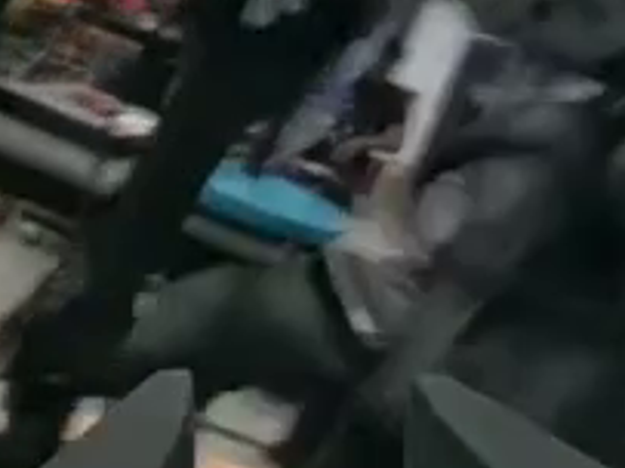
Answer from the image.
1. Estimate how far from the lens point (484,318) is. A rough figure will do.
0.29 m
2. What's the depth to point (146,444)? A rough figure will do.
0.08 m
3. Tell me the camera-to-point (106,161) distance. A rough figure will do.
1.11 m
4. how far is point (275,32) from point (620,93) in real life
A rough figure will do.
0.25 m
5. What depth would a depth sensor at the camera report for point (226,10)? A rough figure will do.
0.50 m
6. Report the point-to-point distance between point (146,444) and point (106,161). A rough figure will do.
1.05 m
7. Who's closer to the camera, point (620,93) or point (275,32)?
Point (620,93)
